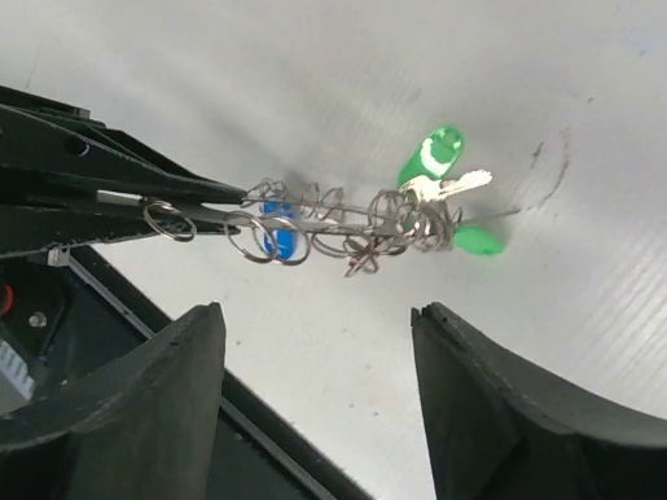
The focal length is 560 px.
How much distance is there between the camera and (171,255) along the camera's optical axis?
0.42 metres

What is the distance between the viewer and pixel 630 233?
0.970ft

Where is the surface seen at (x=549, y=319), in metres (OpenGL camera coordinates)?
(0.120, -0.039, -0.314)

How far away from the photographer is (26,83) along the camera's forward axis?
470mm

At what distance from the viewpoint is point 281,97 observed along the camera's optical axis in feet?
1.22

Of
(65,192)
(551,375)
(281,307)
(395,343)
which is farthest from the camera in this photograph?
(281,307)

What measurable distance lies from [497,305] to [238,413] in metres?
0.20

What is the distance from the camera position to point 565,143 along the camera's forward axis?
0.31 metres

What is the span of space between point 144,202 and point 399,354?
184 millimetres

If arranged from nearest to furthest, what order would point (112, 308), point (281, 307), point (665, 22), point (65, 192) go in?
point (65, 192) < point (665, 22) < point (281, 307) < point (112, 308)

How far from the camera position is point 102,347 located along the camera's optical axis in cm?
45.1

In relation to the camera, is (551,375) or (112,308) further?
(112,308)

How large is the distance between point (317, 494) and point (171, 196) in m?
0.24

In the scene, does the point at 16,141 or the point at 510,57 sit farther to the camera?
the point at 510,57

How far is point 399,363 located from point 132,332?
0.22 m

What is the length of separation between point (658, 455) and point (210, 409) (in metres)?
0.11

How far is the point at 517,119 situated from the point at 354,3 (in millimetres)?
126

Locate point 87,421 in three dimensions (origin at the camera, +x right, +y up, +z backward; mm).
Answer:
(-32, -23, -73)

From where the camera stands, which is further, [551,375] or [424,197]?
[424,197]

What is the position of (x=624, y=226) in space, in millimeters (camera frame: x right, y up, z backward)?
(154, 13, -296)

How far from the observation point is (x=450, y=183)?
1.084ft

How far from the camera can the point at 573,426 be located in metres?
0.07

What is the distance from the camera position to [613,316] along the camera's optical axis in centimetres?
30.1
